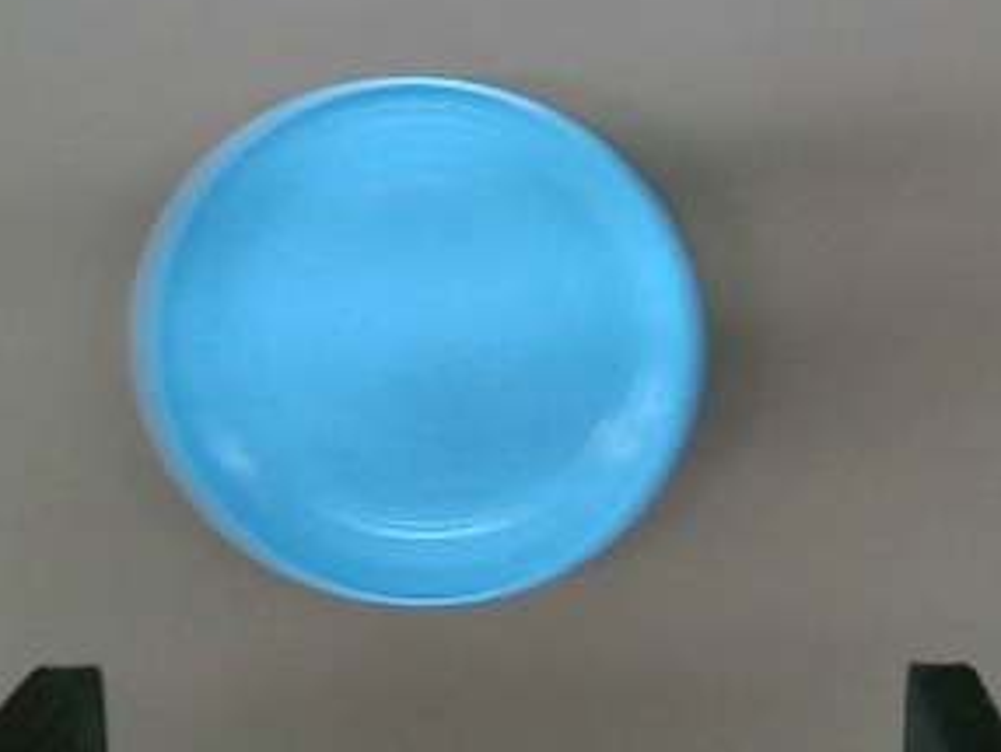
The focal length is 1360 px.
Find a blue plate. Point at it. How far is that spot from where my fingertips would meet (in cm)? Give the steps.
Where the fingertips would meet: at (510, 695), depth ~ 16.4 cm
Blue plate: at (418, 306), depth ~ 50.1 cm
Forward = object depth - fingertip depth = 50.1 - 16.4 = 33.7 cm
Right of the fingertips ~ -5.5 cm
Down from the fingertips ~ -1.7 cm
Total distance = sqrt(forward**2 + right**2 + down**2) = sqrt(33.7**2 + (-5.5)**2 + (-1.7)**2) = 34.2 cm
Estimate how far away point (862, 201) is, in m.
0.505
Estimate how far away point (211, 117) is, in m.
0.491
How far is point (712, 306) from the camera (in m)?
0.511
